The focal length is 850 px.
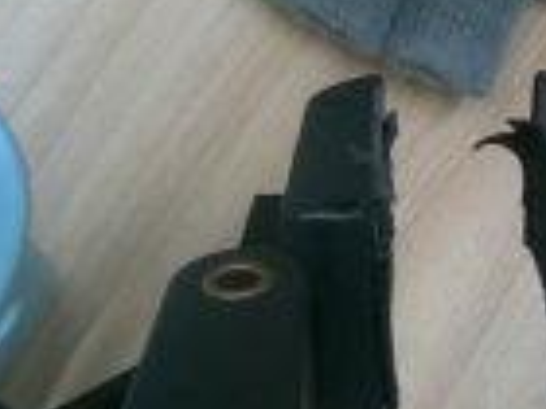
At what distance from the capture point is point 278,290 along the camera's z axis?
0.239 ft

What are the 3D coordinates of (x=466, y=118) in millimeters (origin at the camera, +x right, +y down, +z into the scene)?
(43, -19, 185)

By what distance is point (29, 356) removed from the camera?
17.1 cm

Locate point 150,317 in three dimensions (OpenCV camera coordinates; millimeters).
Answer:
(-23, 22, 174)

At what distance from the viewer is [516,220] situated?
180 mm

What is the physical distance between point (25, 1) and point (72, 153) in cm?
3.5

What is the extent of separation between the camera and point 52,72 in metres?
0.18

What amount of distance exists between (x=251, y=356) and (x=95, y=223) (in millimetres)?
116

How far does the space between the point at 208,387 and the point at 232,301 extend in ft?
0.03

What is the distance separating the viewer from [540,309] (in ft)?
0.58

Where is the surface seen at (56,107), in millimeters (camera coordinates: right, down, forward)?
(-44, -20, 182)

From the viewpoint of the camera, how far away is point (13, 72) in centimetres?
18.4

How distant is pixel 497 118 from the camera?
186 millimetres

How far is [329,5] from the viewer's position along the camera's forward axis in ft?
0.59

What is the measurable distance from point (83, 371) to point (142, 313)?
1.5 cm

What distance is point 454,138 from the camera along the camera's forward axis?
18.4 cm
